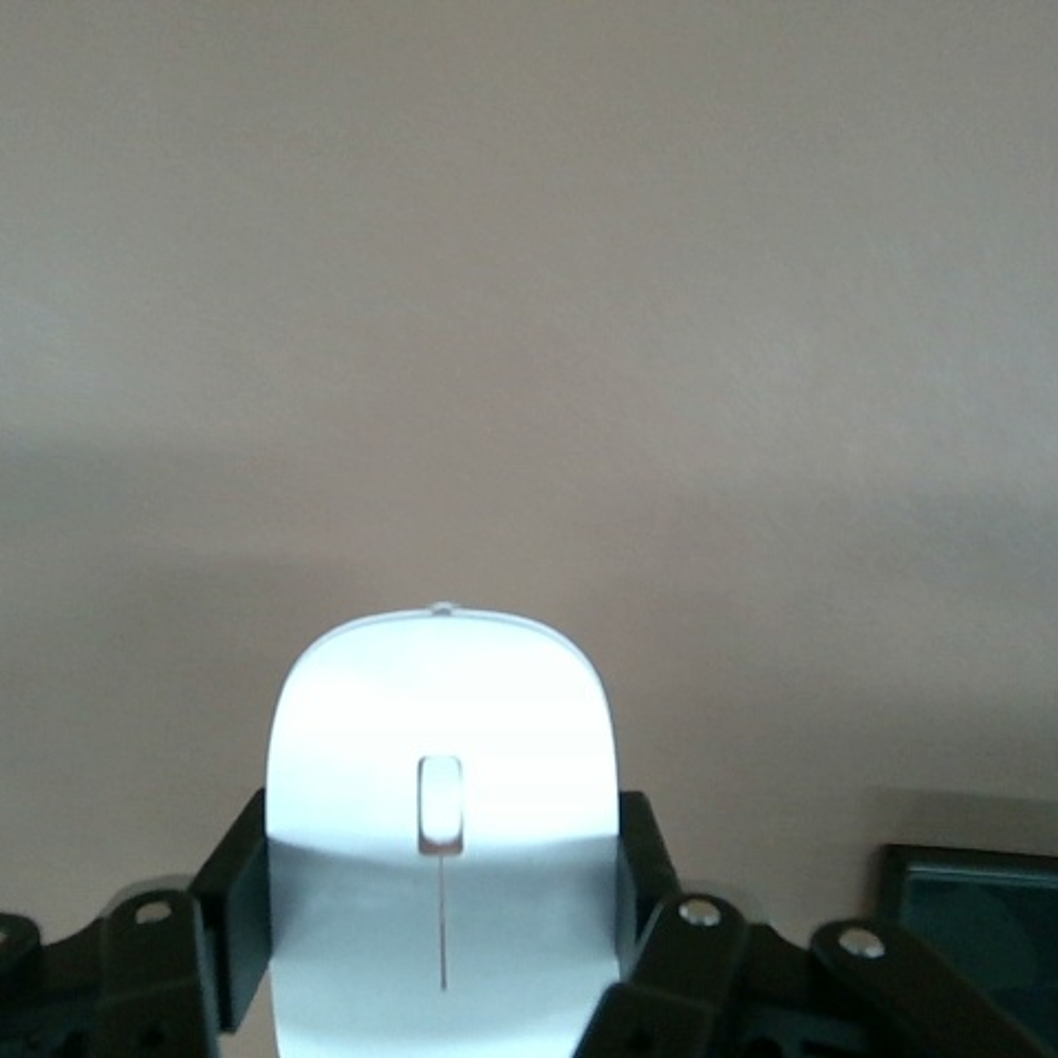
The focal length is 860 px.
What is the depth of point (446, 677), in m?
0.129
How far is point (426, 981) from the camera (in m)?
0.131
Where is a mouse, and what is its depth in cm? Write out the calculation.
Position in the image: (444, 770)
Edge pixels: (267, 830), (616, 830)
Size in the image = 616 − 267 = 349 px
Real size ≈ 5.3 cm
Depth = focal length × real size / size in the image = 860 × 5.3 / 349 = 13.1 cm
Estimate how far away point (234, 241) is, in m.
0.261
